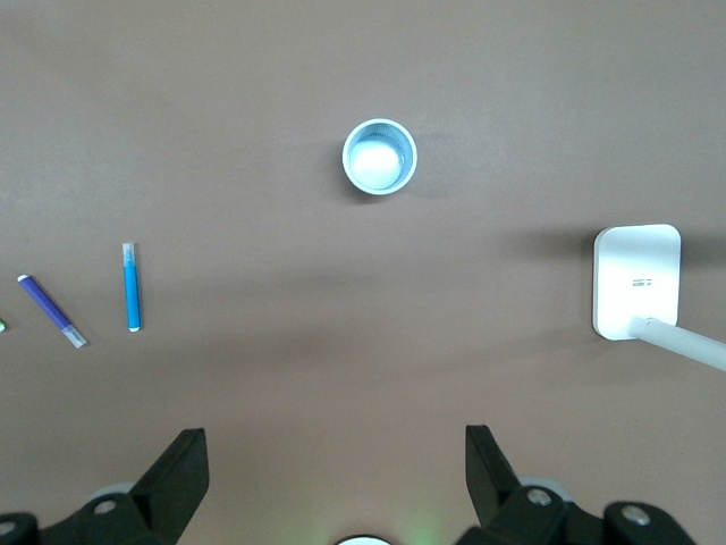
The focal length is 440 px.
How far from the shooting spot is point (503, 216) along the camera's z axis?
2.087 feet

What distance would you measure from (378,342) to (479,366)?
160 mm

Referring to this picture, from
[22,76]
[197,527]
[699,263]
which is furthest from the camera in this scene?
[197,527]

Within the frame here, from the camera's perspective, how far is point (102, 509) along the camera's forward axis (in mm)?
102

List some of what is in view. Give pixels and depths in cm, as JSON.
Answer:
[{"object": "pale blue cup", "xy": [379, 157], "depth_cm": 61.2}]

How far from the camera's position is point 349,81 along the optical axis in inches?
23.87

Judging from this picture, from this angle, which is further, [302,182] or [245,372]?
[245,372]

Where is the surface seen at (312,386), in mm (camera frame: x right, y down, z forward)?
(-82, 173, 676)

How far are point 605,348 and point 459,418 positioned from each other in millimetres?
247

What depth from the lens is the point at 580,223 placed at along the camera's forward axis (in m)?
0.638

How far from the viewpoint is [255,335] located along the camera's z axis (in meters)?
0.663

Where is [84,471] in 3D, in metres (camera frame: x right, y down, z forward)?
(-0.452, 0.317, 0.698)

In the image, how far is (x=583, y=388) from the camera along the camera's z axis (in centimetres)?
67.8

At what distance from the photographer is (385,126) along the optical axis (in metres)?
0.543

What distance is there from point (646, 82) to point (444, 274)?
38.7 centimetres

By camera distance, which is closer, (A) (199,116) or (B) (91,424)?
(A) (199,116)

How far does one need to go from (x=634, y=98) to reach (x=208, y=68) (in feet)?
1.959

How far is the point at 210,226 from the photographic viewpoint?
63.7 centimetres
